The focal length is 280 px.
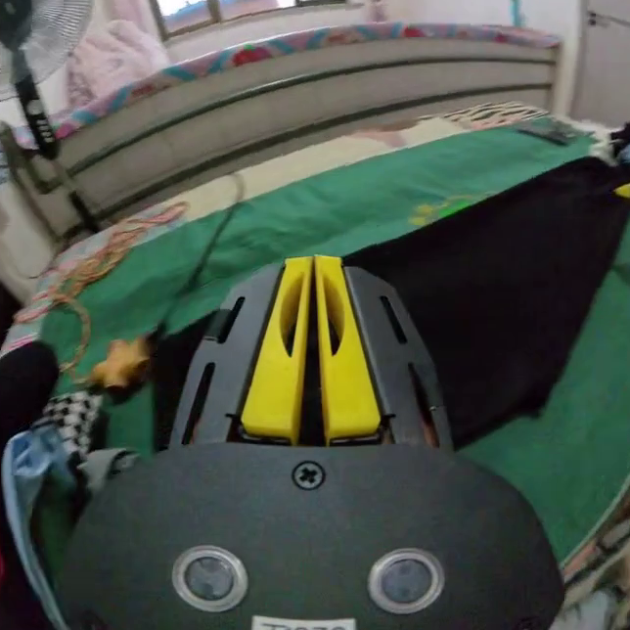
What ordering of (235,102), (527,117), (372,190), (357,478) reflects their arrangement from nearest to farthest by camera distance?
(357,478)
(372,190)
(527,117)
(235,102)

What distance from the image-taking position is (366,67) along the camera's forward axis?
97.6 cm

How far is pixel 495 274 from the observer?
37.2 centimetres

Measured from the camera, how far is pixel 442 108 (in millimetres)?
1287

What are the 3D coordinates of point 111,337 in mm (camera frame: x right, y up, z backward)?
(-404, -62, -465)

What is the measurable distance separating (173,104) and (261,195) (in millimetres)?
799

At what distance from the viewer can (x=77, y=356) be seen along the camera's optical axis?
1.451 feet

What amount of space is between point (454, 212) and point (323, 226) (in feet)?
0.867

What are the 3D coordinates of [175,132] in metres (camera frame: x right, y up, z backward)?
(-0.639, 0.786, -0.955)

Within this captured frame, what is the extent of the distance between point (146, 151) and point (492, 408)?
4.743 ft

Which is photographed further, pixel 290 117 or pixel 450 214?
pixel 290 117

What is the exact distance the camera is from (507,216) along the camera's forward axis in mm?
442

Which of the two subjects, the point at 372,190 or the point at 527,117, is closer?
the point at 372,190

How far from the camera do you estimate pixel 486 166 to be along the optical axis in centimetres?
55.6

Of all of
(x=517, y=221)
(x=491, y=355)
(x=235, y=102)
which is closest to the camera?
(x=491, y=355)

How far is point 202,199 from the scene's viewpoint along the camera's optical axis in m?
0.699

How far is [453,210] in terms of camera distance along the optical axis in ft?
1.606

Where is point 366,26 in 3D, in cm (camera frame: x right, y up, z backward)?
(24.4, 131.6, -79.9)

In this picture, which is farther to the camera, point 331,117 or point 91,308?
point 331,117

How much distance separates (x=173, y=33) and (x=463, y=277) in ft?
11.505

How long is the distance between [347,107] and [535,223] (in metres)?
1.176

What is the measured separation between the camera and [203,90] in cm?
85.7

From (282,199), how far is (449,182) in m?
0.395
